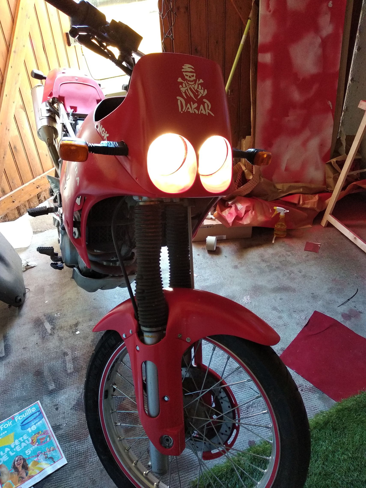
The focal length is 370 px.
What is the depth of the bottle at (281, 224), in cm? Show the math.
Endpoints: (277, 206), (273, 242)
True size ~ 22.7 cm
Apparent size = sqrt((277 - 273)**2 + (242 - 206)**2) = 36 px
Depth = focal length * true size / apparent size = 370 * 22.7 / 36 = 233.3 cm
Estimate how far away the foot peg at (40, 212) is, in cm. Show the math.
Endpoints: (27, 213), (57, 207)
True size ~ 14.3 cm
Apparent size = sqrt((57 - 27)**2 + (213 - 207)**2) = 31 px
Depth = focal length * true size / apparent size = 370 * 14.3 / 31 = 170.7 cm
